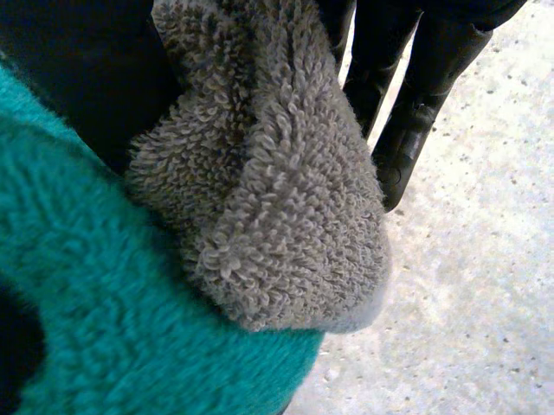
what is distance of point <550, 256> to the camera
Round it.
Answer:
~19 in.
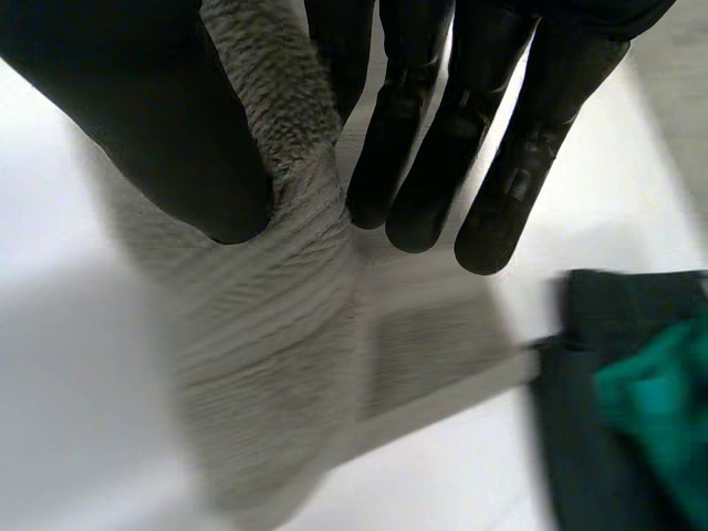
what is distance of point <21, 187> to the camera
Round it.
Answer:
~7 in.
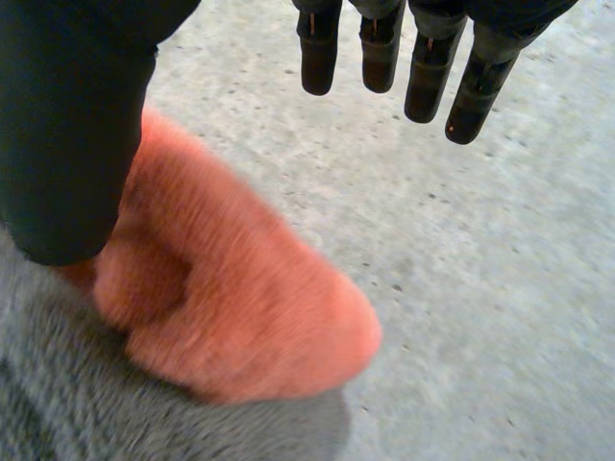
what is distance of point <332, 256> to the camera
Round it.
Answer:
~21 in.
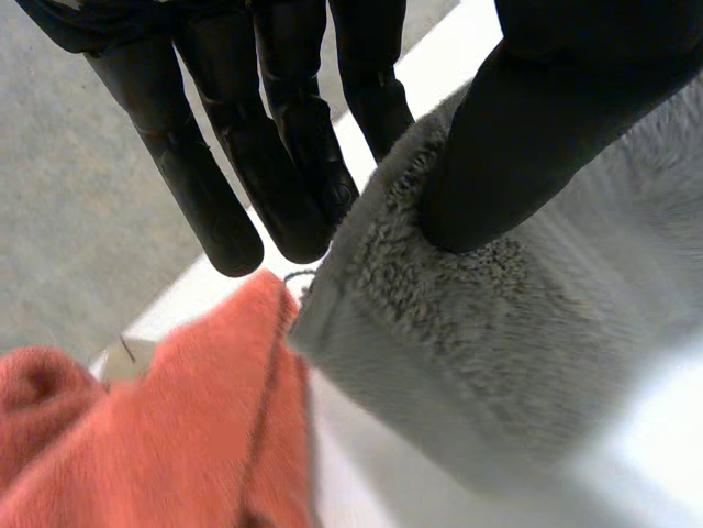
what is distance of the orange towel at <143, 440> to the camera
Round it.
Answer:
~8 in.
